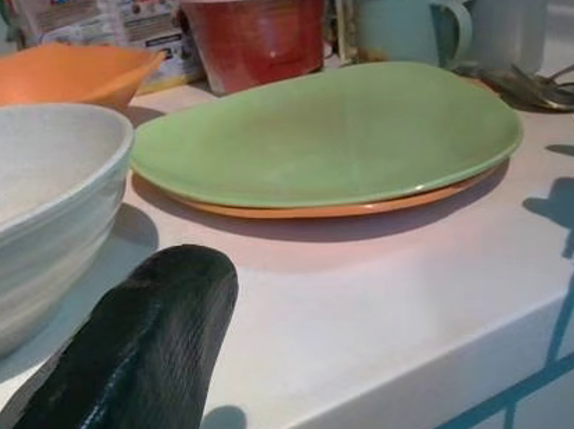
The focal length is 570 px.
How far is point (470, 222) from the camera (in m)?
0.27
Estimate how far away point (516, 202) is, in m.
0.29
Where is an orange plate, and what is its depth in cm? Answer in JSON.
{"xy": [410, 202], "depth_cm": 25.2}
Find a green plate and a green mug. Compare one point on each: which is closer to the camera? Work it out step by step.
Green plate: at (296, 127), depth ≈ 38.3 cm
Green mug: at (407, 18), depth ≈ 45.2 cm
Compare the depths: 38.3 < 45.2
Answer: green plate
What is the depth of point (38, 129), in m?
0.26
